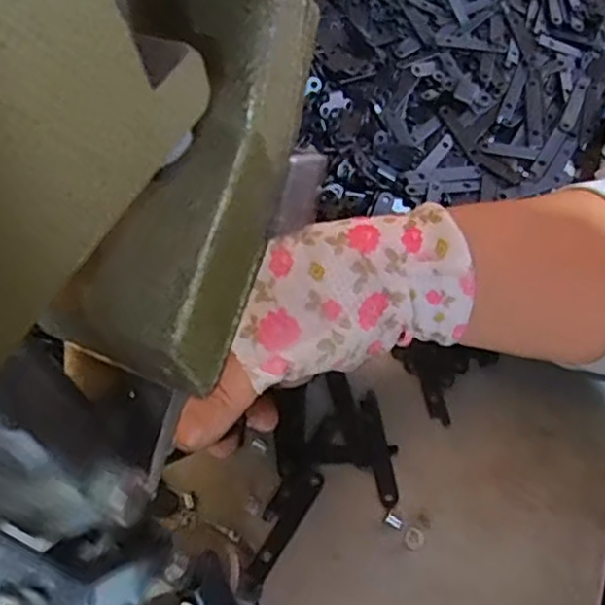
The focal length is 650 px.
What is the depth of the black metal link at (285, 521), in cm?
28.5
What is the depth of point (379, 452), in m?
0.301
